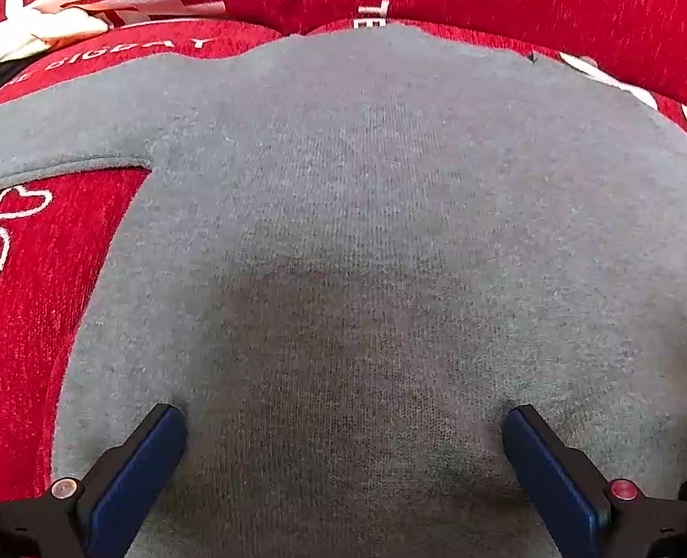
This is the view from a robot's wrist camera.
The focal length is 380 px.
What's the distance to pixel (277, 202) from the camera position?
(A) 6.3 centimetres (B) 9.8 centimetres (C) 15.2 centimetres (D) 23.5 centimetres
C
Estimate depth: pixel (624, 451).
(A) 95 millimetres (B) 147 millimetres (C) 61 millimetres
A
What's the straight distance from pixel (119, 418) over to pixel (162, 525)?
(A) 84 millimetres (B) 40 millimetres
B
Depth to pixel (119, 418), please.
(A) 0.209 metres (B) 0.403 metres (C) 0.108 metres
C
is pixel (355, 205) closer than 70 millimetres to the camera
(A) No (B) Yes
A
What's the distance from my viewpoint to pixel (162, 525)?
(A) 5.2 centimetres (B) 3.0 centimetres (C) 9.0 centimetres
C
